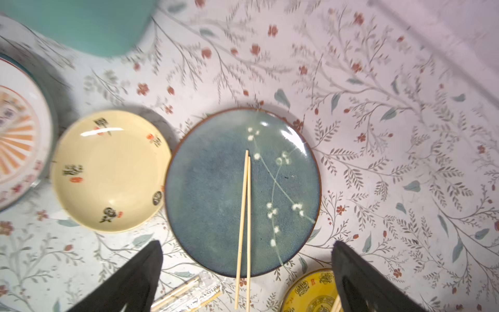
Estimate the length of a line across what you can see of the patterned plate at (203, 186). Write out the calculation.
True span ≈ 21.4 cm
Edges: (166, 196), (320, 189)
Span in pixels = √((320 - 166)² + (196 - 189)²) = 154 px
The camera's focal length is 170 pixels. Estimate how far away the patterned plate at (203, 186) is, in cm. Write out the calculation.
Depth = focal length × true span / span in pixels = 170 × 21.4 / 154 = 23.6 cm
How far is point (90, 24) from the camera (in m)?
0.189
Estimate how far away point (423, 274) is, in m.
0.291
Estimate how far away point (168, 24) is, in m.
0.261
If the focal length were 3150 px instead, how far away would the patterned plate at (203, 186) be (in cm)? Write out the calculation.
Depth = focal length × true span / span in pixels = 3150 × 21.4 / 154 = 437.7 cm
